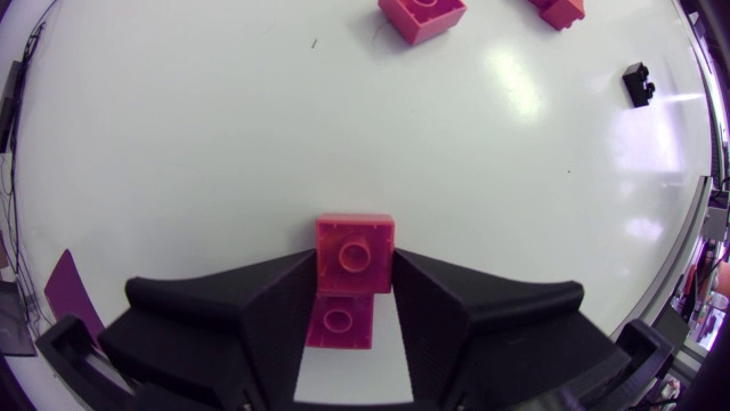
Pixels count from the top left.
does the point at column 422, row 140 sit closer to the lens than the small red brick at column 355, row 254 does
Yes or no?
no
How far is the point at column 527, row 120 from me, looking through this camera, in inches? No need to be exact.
about 5 in
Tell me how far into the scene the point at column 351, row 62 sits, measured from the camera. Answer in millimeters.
about 120 mm
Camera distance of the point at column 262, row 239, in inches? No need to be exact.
about 5 in
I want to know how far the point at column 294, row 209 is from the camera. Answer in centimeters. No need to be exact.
about 12 cm
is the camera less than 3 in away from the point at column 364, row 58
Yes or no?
no
